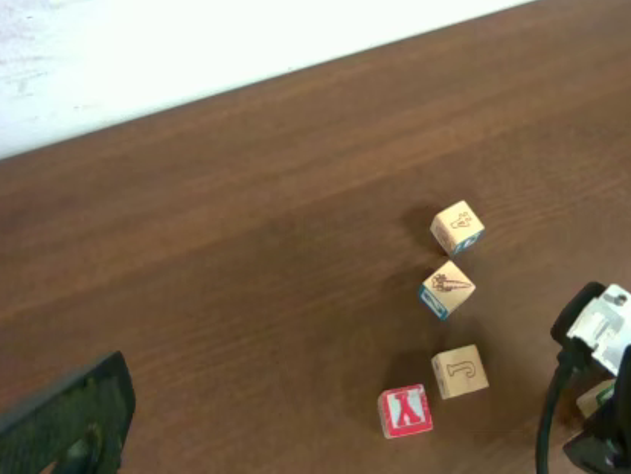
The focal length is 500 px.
(1) Should you shift left or right to be lined up with the block at <459, 369>?
Solution: Right
(2) How much farther forward along the tool axis is the block at <459, 369> than the fingertips?
Solution: ~19.5 centimetres
